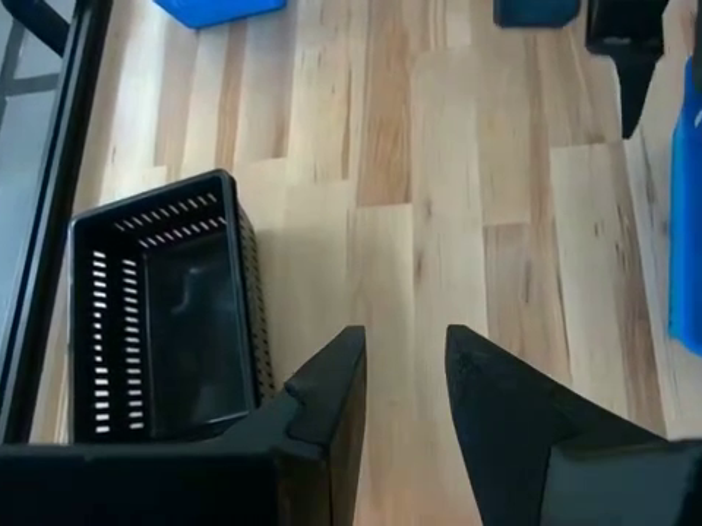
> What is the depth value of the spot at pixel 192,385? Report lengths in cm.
Roughly 30.5 centimetres
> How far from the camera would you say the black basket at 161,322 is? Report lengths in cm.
Roughly 32.2 centimetres
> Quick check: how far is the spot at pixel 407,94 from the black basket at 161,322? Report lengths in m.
Roughly 0.228 metres
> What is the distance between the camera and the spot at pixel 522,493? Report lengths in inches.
Roughly 2.6 inches
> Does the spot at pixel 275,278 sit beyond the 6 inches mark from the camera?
Yes
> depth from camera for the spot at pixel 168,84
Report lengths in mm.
Roughly 387 millimetres
